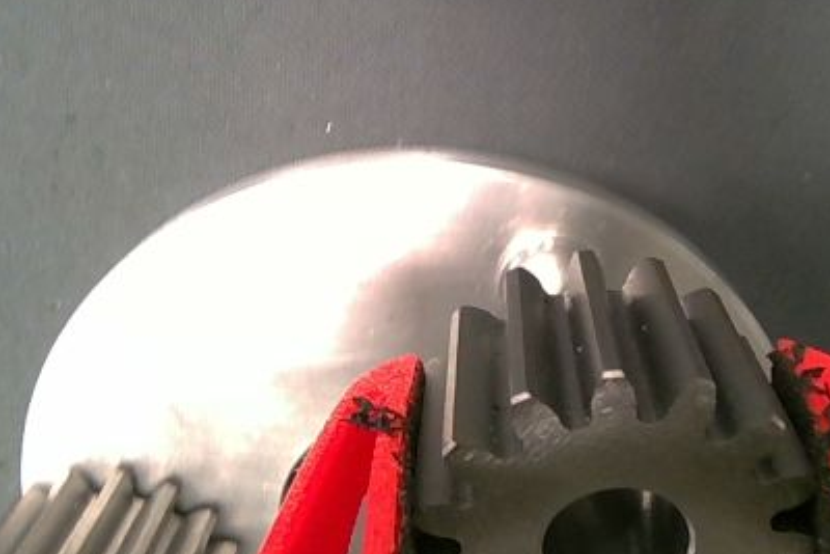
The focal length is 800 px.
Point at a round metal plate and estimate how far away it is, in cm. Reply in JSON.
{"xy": [206, 357], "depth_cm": 13.1}
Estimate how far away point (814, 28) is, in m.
0.126
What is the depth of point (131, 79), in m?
0.122
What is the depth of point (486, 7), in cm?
12.2
